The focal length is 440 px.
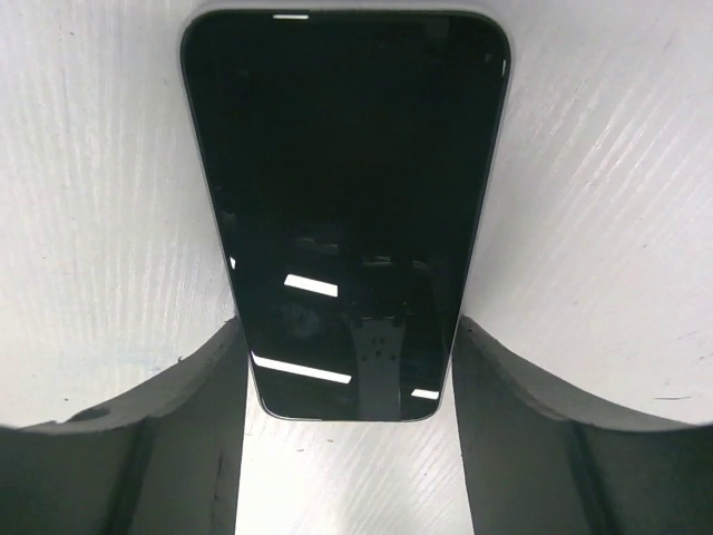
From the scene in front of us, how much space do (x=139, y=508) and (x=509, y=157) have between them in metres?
0.11

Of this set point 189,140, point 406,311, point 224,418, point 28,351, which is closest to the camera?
point 224,418

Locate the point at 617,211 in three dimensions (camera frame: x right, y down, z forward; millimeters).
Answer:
(73, -17, 121)

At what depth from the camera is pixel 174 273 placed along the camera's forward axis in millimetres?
137

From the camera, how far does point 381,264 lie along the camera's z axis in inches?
5.06

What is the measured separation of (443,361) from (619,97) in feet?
0.27

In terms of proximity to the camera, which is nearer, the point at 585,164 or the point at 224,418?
the point at 224,418

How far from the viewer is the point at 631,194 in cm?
11.8

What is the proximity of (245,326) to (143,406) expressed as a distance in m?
0.07

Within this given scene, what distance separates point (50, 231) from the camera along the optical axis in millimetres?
127

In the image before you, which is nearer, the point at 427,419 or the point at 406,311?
the point at 406,311

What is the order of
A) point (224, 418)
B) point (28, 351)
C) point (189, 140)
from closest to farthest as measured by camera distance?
point (224, 418), point (189, 140), point (28, 351)

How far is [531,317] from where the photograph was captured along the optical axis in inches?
5.78

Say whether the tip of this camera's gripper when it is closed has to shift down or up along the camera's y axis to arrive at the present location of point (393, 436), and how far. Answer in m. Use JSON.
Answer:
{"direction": "down", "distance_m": 0.055}

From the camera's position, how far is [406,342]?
14.8 cm

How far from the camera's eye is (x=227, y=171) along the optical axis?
112 mm

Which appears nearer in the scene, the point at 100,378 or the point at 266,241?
the point at 266,241

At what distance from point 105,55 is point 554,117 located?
106 millimetres

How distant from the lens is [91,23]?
9.4cm

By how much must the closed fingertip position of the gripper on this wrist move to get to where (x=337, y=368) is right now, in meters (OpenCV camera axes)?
(-0.006, 0.016, 0.006)

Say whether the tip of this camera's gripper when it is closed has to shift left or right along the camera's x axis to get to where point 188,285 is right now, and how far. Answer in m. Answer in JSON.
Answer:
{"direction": "left", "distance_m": 0.053}

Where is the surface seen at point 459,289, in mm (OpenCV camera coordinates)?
(32, 5, 136)

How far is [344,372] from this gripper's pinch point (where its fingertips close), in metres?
0.02

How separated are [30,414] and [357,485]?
15.4cm

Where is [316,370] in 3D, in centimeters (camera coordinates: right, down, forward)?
(-1.5, 3.5, 15.7)

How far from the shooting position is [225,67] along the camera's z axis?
0.10m

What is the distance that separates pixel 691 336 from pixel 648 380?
0.083 ft
